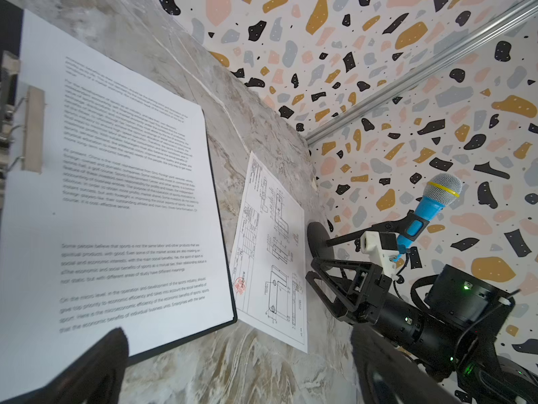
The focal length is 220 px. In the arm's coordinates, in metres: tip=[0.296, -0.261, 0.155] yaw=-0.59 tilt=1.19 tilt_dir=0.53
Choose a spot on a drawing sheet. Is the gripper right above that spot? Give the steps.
Drawing sheet: at (271, 245)
Spot straight below the gripper: (104, 349)
Error right in the image: about 0.238 m
Error up in the image: about 0.152 m
Image right, in the arm's axes = (cos(yaw), sin(yaw)) = (cos(-0.59), sin(-0.59)) = (0.831, -0.556)
Image up, in the arm's axes = (-sin(yaw), cos(yaw)) = (0.556, 0.831)
Move = error right * image right + error up * image up = 0.238 * (0.831, -0.556) + 0.152 * (0.556, 0.831) = (0.282, -0.006) m
Goal = tip + move = (0.296, -0.261) + (0.282, -0.006) = (0.578, -0.267) m
Distance to move = sqrt(0.282^2 + (-0.006)^2) = 0.282 m
Lined up (within 0.02 m)? 0.282 >= 0.02, so no
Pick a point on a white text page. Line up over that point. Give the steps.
White text page: at (117, 167)
Spot straight below the gripper: (104, 349)
Error right in the image: about -0.031 m, after correcting for the viewing angle (in raw pixels, the point is right of the landing spot)
Error up in the image: about 0.152 m
Image right, in the arm's axes = (cos(yaw), sin(yaw)) = (cos(-0.59), sin(-0.59)) = (0.831, -0.556)
Image up, in the arm's axes = (-sin(yaw), cos(yaw)) = (0.556, 0.831)
Move = error right * image right + error up * image up = -0.031 * (0.831, -0.556) + 0.152 * (0.556, 0.831) = (0.059, 0.144) m
Goal = tip + move = (0.296, -0.261) + (0.059, 0.144) = (0.355, -0.117) m
Distance to move = sqrt(0.059^2 + 0.144^2) = 0.156 m
Already lined up (within 0.02 m)? 0.156 >= 0.02, so no
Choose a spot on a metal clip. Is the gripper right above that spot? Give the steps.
Metal clip: at (9, 140)
Spot straight below the gripper: (104, 349)
Error right in the image: about -0.106 m
Error up in the image: about 0.129 m
Image right, in the arm's axes = (cos(yaw), sin(yaw)) = (cos(-0.59), sin(-0.59)) = (0.831, -0.556)
Image up, in the arm's axes = (-sin(yaw), cos(yaw)) = (0.556, 0.831)
Move = error right * image right + error up * image up = -0.106 * (0.831, -0.556) + 0.129 * (0.556, 0.831) = (-0.016, 0.166) m
Goal = tip + move = (0.296, -0.261) + (-0.016, 0.166) = (0.280, -0.095) m
Distance to move = sqrt((-0.016)^2 + 0.166^2) = 0.167 m
Lined up (within 0.02 m)? 0.167 >= 0.02, so no
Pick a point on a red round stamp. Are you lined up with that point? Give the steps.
Red round stamp: at (240, 284)
Spot straight below the gripper: (104, 349)
Error right in the image: about 0.157 m
Error up in the image: about 0.074 m
Image right, in the arm's axes = (cos(yaw), sin(yaw)) = (cos(-0.59), sin(-0.59)) = (0.831, -0.556)
Image up, in the arm's axes = (-sin(yaw), cos(yaw)) = (0.556, 0.831)
Move = error right * image right + error up * image up = 0.157 * (0.831, -0.556) + 0.074 * (0.556, 0.831) = (0.172, -0.026) m
Goal = tip + move = (0.296, -0.261) + (0.172, -0.026) = (0.468, -0.287) m
Distance to move = sqrt(0.172^2 + (-0.026)^2) = 0.174 m
Lined up (within 0.02 m)? 0.174 >= 0.02, so no
